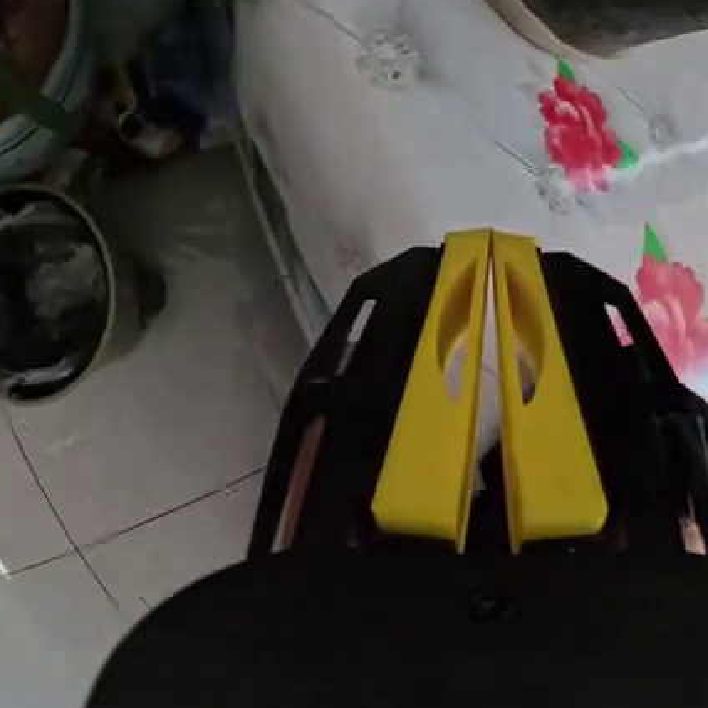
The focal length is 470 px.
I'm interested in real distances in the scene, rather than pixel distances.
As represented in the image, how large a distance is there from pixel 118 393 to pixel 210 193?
15.95 inches

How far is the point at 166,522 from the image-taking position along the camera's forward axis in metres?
0.898

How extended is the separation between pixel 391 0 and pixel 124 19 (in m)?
0.529

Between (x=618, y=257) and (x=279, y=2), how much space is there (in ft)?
0.761

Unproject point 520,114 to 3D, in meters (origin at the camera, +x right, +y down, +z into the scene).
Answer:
(0.081, -0.121, 0.209)

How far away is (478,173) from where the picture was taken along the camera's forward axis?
205 mm

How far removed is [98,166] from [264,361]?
0.451 meters

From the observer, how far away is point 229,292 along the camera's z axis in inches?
35.47

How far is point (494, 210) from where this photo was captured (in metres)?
0.209

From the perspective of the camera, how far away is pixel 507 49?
0.204 meters

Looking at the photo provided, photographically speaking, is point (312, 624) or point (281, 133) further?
point (281, 133)

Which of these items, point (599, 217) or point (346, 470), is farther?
point (599, 217)

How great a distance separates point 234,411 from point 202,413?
60mm

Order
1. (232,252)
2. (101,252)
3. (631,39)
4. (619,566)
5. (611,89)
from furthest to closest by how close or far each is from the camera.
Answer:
(232,252)
(101,252)
(611,89)
(631,39)
(619,566)

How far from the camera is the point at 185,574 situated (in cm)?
90.9

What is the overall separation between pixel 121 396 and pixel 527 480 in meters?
0.920

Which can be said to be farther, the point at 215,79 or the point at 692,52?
the point at 215,79

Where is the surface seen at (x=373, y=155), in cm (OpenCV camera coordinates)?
(0.6, -8.7, 19.9)

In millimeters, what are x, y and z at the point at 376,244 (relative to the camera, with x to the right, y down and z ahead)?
(9, -49, 213)

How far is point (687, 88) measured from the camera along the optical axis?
0.252 metres

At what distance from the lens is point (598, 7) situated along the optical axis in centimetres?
16.0

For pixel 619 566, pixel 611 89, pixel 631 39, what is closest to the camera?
pixel 619 566

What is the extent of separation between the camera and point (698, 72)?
25.7 centimetres
